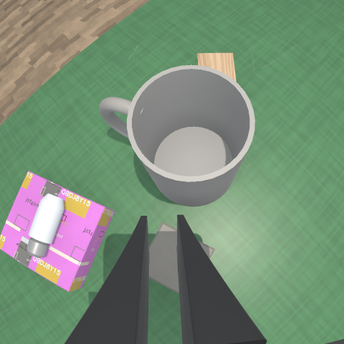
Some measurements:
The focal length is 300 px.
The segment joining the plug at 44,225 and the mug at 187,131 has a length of 144 mm.
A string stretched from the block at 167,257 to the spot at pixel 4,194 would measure 180 mm.
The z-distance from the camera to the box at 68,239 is 220 mm.
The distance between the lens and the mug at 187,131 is 262 mm.
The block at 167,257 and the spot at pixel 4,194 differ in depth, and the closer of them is the block at 167,257.
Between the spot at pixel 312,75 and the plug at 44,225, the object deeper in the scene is the spot at pixel 312,75.
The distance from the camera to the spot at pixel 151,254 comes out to 212 mm.
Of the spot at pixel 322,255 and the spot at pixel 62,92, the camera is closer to the spot at pixel 322,255.
